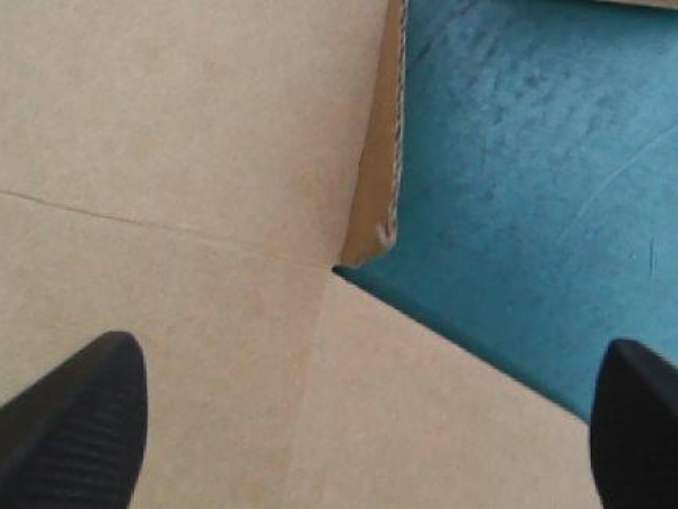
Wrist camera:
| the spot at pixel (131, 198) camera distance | 27 cm |
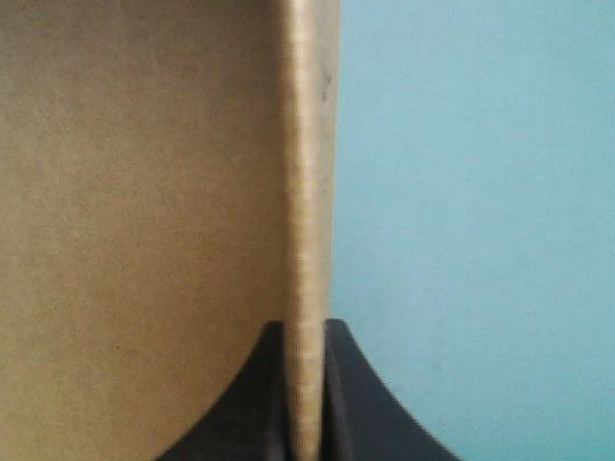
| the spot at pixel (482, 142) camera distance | 31 cm |
